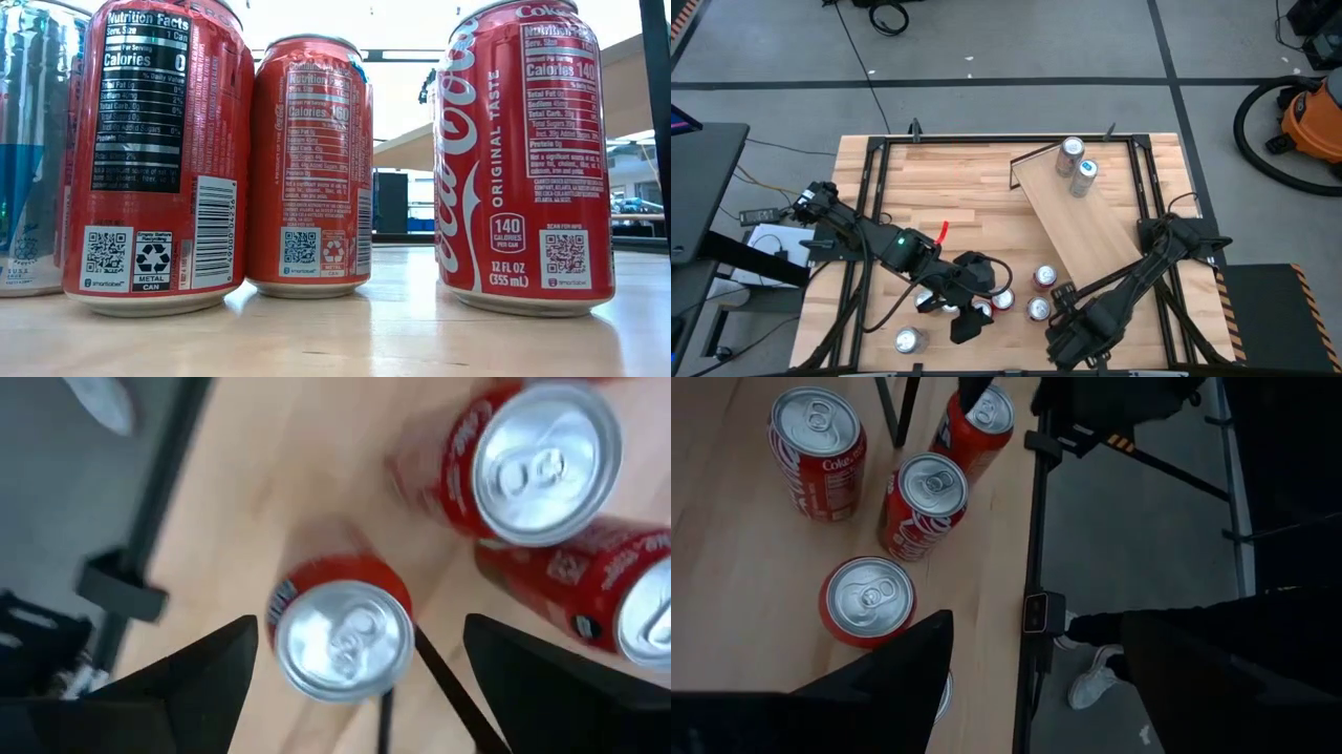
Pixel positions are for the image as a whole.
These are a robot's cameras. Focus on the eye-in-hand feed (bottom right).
How much further along its pointing direction must the tool tip go to reach the level of the red can near <867, 599> (m)? Leave out the unit. -> 0.107
How far is the red can near <867, 599> displaced sideways from the gripper fingers (m)? -> 0.104 to the left
